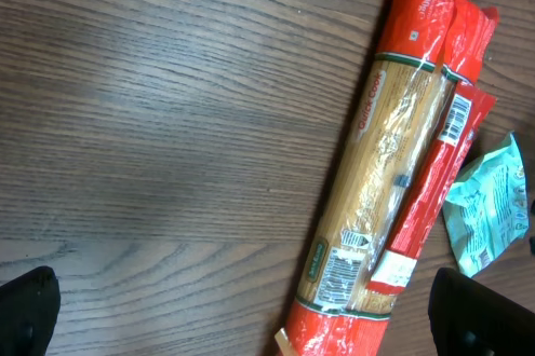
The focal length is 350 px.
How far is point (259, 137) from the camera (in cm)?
23.1
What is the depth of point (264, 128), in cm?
23.1
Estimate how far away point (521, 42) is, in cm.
30.1
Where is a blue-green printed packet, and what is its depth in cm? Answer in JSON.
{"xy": [486, 203], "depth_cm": 29.1}
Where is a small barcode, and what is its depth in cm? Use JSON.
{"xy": [457, 117], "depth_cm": 23.5}
